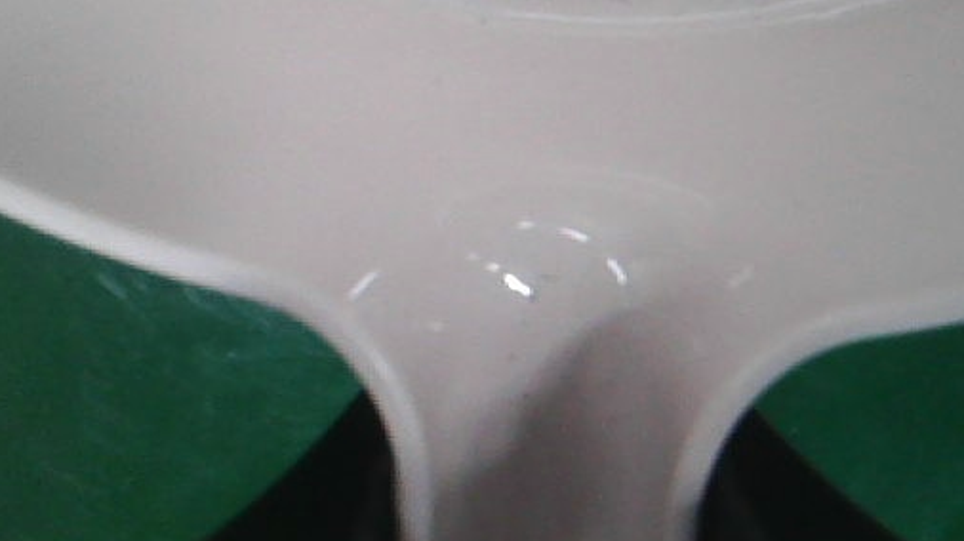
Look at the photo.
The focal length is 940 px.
1. How far would the fingers have to move in a straight line to touch the pan at (572, 42), in centimetres? No need to be exact. Spell it out.
five centimetres
